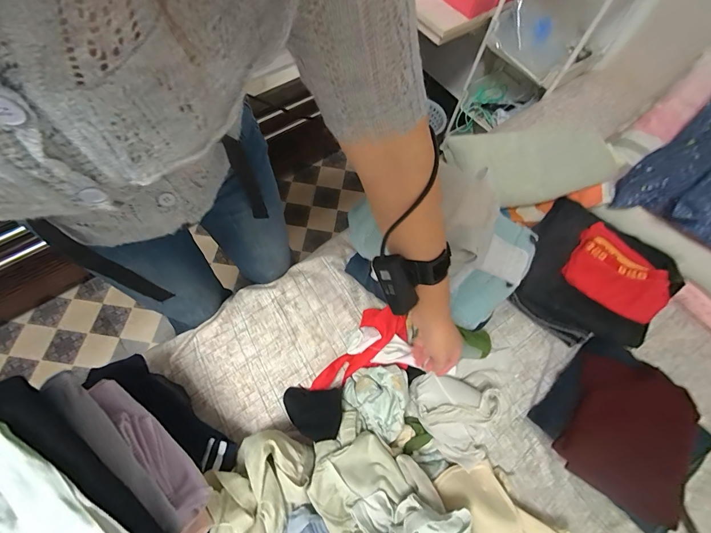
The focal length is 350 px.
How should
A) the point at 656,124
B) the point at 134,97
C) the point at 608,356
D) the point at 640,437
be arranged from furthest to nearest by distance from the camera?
the point at 656,124 > the point at 608,356 > the point at 640,437 > the point at 134,97

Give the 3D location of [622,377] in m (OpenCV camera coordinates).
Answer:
(0.475, 0.198, 0.620)

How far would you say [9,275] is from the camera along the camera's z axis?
107.6 cm

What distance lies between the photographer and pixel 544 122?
0.924m

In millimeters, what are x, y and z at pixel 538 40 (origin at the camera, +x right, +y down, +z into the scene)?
(546, -675, 1038)

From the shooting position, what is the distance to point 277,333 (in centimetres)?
68.2

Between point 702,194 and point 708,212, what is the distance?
3.6 cm

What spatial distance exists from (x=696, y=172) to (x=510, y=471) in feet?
2.000

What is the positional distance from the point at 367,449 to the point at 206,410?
0.292 meters

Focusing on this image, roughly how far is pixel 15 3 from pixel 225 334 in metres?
0.606

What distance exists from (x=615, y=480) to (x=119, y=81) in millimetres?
748

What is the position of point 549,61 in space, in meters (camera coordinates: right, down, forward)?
(0.569, -0.601, 1.022)

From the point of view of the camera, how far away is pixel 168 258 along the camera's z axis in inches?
21.96

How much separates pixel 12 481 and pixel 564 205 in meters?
0.920

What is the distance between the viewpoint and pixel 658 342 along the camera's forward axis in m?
0.679

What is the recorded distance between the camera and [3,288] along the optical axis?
107.1 centimetres

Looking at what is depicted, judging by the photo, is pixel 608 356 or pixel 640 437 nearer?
pixel 640 437

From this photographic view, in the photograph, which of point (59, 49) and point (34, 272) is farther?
point (34, 272)

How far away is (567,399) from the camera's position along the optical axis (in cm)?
63.9

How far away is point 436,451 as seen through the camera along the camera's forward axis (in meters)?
0.573

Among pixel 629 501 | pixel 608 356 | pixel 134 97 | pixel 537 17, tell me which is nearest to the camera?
pixel 134 97

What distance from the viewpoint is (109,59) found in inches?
6.29
